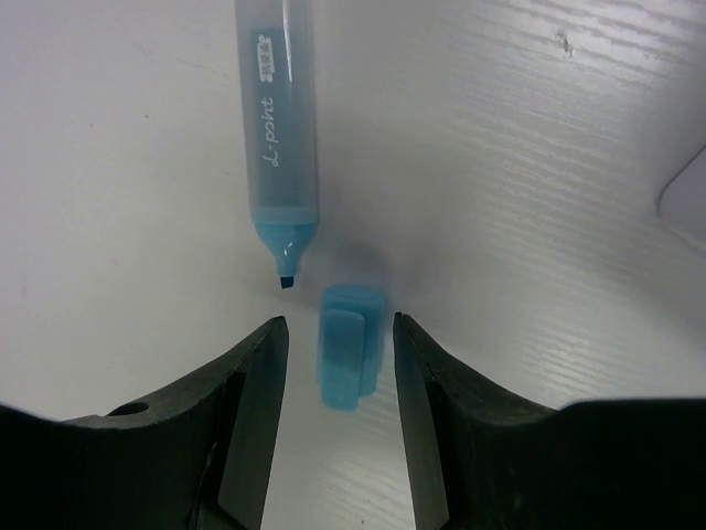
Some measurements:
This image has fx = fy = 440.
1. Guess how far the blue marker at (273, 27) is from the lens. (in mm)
Roughly 134 millimeters
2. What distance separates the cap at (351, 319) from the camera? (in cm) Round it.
Roughly 15 centimeters
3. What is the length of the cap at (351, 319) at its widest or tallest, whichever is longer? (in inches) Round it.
Roughly 2 inches
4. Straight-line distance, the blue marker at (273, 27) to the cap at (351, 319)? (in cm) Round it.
Roughly 10 centimeters
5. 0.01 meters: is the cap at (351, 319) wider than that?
Yes
